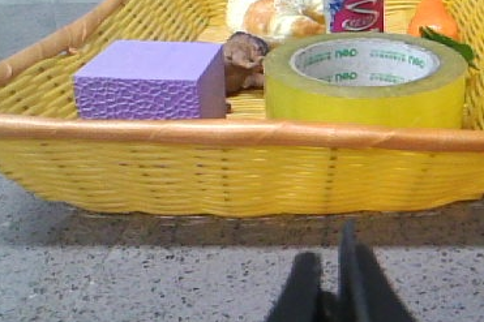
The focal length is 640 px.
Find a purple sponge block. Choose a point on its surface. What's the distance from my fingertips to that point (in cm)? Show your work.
Where the fingertips would meet: pixel (339, 299), depth ≈ 11.7 cm
Purple sponge block: pixel (137, 78), depth ≈ 31.8 cm
Forward = object depth - fingertip depth = 31.8 - 11.7 = 20.1 cm
Right of the fingertips ≈ -9.5 cm
Down from the fingertips ≈ -5.4 cm
Straight-line distance = √(forward² + right² + down²) = √(20.1² + (-9.5)² + (-5.4)²) = 22.9 cm
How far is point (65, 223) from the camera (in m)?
0.319
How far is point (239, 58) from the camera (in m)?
0.448
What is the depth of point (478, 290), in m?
0.257
